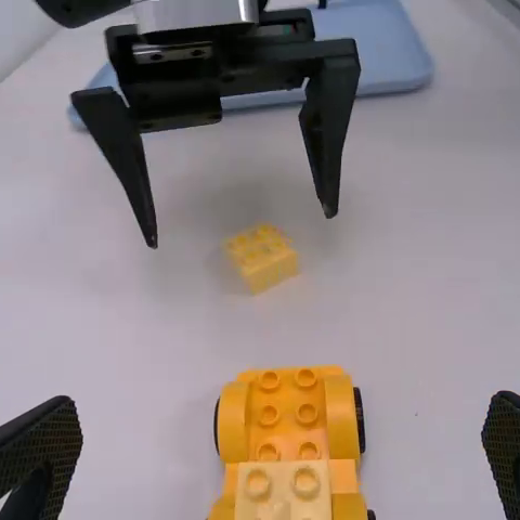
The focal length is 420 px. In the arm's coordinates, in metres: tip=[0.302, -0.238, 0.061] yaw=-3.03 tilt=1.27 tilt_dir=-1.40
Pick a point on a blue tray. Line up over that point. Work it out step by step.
Blue tray: at (393, 54)
Where the gripper would land: (320, 503)
Error right in the image ≈ 0.105 m
Error up in the image ≈ 0.429 m
Image right, in the arm's axes = (cos(yaw), sin(yaw)) = (cos(-3.03), sin(-3.03)) = (-0.994, -0.111)
Image up, in the arm's axes = (-sin(yaw), cos(yaw)) = (0.111, -0.994)
Move = error right × image right + error up × image up = 0.105 × (-0.994, -0.111) + 0.429 × (0.111, -0.994) = (-0.057, -0.438) m
Target = tip + move = (0.302, -0.238) + (-0.057, -0.438) = (0.245, -0.676) m
Length of the move = √((-0.057)² + (-0.438)²) = 0.442 m
Lined up before the move (within 0.02 m)? 0.442 ≥ 0.02, so no
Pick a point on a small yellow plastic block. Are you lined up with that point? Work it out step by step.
Small yellow plastic block: at (263, 257)
Where the gripper would land: (320, 503)
Error right in the image ≈ -0.026 m
Error up in the image ≈ 0.137 m
Image right, in the arm's axes = (cos(yaw), sin(yaw)) = (cos(-3.03), sin(-3.03)) = (-0.994, -0.111)
Image up, in the arm's axes = (-sin(yaw), cos(yaw)) = (0.111, -0.994)
Move = error right × image right + error up × image up = -0.026 × (-0.994, -0.111) + 0.137 × (0.111, -0.994) = (0.041, -0.133) m
Target = tip + move = (0.302, -0.238) + (0.041, -0.133) = (0.343, -0.371) m
Length of the move = √(0.041² + (-0.133)²) = 0.139 m
Lined up (within 0.02 m)? 0.139 ≥ 0.02, so no
